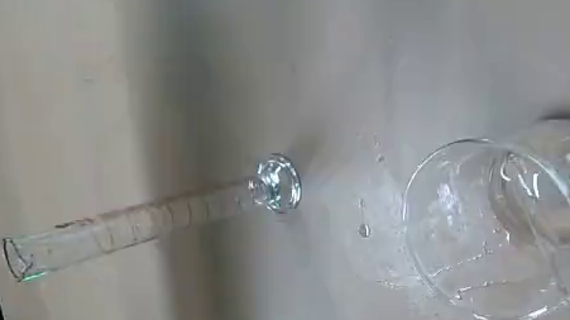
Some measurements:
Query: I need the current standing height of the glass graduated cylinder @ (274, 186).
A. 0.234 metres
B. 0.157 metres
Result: A
